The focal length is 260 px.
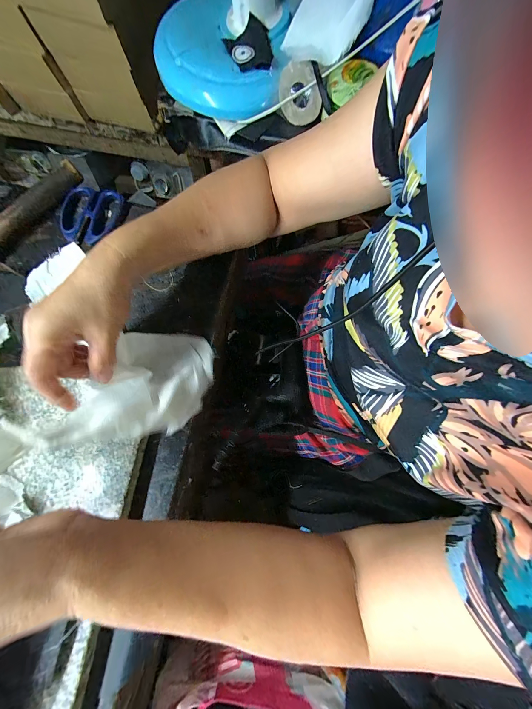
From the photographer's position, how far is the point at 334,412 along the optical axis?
0.375 m

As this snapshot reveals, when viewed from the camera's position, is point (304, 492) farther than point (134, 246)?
Yes

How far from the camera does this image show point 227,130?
509mm

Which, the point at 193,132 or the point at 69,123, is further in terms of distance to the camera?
the point at 69,123

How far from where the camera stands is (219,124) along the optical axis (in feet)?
1.662

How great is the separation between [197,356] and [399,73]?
0.283 meters

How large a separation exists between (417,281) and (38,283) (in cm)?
41.8

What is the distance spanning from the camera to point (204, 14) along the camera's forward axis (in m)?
0.475

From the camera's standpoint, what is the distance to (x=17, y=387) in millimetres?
283

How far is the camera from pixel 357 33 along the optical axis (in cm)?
40.8

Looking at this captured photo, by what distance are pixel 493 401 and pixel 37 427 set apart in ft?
1.318

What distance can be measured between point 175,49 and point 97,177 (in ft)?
2.195

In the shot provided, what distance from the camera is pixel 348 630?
7.38 inches

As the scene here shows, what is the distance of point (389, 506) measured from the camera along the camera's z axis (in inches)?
15.04

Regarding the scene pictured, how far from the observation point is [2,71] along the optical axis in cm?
66.7

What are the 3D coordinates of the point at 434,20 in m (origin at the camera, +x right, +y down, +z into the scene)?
(0.104, -0.206, 0.160)

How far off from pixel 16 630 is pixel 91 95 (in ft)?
3.365

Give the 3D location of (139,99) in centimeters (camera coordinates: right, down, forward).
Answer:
(-32.5, -65.5, 66.5)

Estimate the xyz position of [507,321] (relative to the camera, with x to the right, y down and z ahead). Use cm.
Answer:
(15.0, -2.0, 16.0)

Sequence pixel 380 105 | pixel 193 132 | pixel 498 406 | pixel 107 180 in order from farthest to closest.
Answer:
pixel 107 180 > pixel 193 132 > pixel 380 105 > pixel 498 406

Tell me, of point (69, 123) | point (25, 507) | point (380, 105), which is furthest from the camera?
point (69, 123)

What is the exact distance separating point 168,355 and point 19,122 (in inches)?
44.81

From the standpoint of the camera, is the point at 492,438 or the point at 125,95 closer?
the point at 492,438
